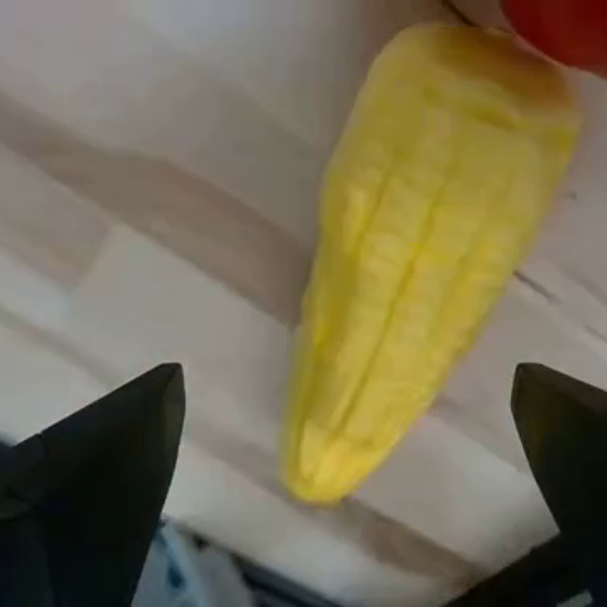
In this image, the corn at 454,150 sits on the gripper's right.
